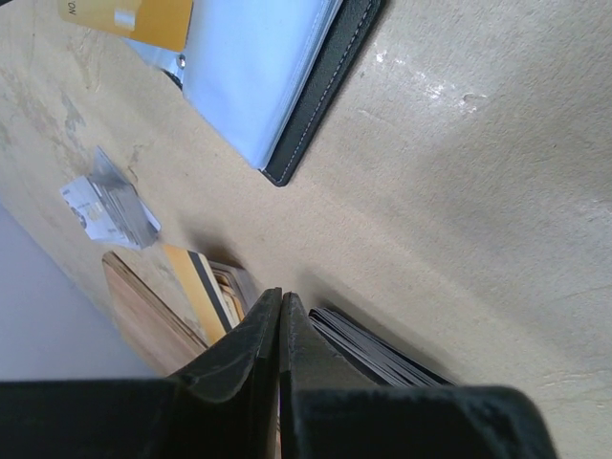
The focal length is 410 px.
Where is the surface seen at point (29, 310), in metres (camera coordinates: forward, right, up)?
(0.661, -0.453, -0.132)

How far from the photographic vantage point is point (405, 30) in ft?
0.431

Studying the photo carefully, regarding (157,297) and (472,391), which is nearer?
(472,391)

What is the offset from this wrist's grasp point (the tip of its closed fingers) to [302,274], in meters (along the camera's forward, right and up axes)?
(0.092, 0.007, -0.001)

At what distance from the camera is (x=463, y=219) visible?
0.154 metres

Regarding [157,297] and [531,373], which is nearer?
[531,373]

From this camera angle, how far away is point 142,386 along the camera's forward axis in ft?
0.110

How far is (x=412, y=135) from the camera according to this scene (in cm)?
14.9

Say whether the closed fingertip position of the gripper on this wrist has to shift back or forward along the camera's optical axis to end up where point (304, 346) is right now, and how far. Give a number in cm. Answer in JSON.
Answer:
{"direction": "back", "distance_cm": 5.6}

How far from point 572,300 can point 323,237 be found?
0.110m

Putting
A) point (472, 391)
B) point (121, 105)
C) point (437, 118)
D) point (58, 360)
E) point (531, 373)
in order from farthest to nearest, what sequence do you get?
point (58, 360)
point (121, 105)
point (531, 373)
point (437, 118)
point (472, 391)

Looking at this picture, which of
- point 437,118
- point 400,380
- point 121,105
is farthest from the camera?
point 121,105

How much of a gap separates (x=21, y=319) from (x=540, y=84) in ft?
2.528

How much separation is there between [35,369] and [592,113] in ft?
2.436

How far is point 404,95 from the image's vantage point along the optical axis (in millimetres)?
143

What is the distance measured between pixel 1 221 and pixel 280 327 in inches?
32.66

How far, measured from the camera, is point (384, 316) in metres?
0.212

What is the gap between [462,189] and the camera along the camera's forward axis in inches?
5.82

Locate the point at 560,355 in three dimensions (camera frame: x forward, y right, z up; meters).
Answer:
(0.157, 0.098, -0.048)

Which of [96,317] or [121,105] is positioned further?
[96,317]

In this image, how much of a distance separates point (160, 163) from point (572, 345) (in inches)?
10.02

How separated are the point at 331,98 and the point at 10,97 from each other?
40.8 cm

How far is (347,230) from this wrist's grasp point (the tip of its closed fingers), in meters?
0.062

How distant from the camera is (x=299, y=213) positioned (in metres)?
0.213

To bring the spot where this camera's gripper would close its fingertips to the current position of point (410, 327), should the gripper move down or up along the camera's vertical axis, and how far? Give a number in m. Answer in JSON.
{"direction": "down", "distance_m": 0.023}

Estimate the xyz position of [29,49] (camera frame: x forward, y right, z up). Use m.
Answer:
(0.323, -0.221, 0.143)

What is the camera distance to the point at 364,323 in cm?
22.6
